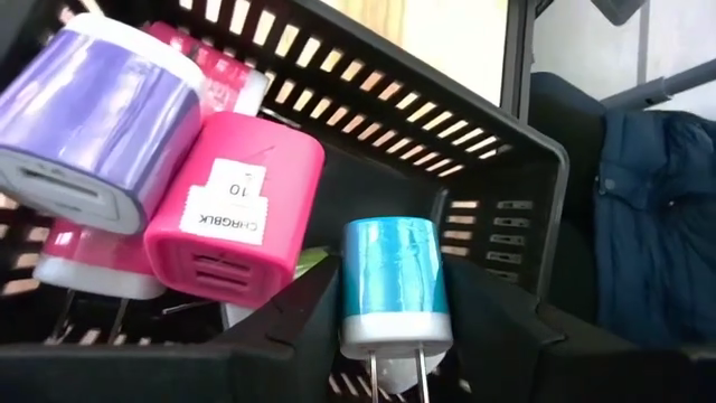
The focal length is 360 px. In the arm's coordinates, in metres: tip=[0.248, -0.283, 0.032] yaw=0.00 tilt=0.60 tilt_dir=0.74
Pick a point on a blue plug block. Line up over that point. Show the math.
Blue plug block: pixel (392, 263)
Where the gripper would land: (394, 268)
Gap right in the image ~ -0.009 m
Gap up in the image ~ 0.003 m
Image right, in the arm's axes = (cos(yaw), sin(yaw)) = (cos(0.00), sin(0.00)) = (1.000, 0.000)
Image up, in the arm's axes = (-sin(yaw), cos(yaw)) = (0.000, 1.000)
Move = gap right * image right + gap up * image up = -0.009 * (1.000, 0.000) + 0.003 * (0.000, 1.000) = (-0.009, 0.003) m
New position = tip + move = (0.248, -0.283) + (-0.009, 0.003) = (0.239, -0.280) m
Distance to move = sqrt((-0.009)**2 + 0.003**2) = 0.009 m
Lined up before the move (within 0.02 m)? 0.009 < 0.02, so yes
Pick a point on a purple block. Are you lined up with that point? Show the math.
Purple block: pixel (95, 116)
Where the gripper would land: (394, 268)
Gap right in the image ~ -0.073 m
Gap up in the image ~ 0.033 m
Image right, in the arm's axes = (cos(yaw), sin(yaw)) = (cos(0.00), sin(0.00)) = (1.000, 0.000)
Image up, in the arm's axes = (-sin(yaw), cos(yaw)) = (0.000, 1.000)
Move = gap right * image right + gap up * image up = -0.073 * (1.000, 0.000) + 0.033 * (0.000, 1.000) = (-0.073, 0.033) m
New position = tip + move = (0.248, -0.283) + (-0.073, 0.033) = (0.175, -0.250) m
Distance to move = sqrt((-0.073)**2 + 0.033**2) = 0.080 m
Lined up (within 0.02 m)? 0.080 >= 0.02, so no
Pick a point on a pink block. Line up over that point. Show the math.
Pink block: pixel (236, 213)
Where the gripper would land: (394, 268)
Gap right in the image ~ -0.047 m
Gap up in the image ~ 0.015 m
Image right, in the arm's axes = (cos(yaw), sin(yaw)) = (cos(0.00), sin(0.00)) = (1.000, 0.000)
Image up, in the arm's axes = (-sin(yaw), cos(yaw)) = (0.000, 1.000)
Move = gap right * image right + gap up * image up = -0.047 * (1.000, 0.000) + 0.015 * (0.000, 1.000) = (-0.047, 0.015) m
New position = tip + move = (0.248, -0.283) + (-0.047, 0.015) = (0.201, -0.268) m
Distance to move = sqrt((-0.047)**2 + 0.015**2) = 0.049 m
Lined up before the move (within 0.02 m)? 0.049 >= 0.02, so no
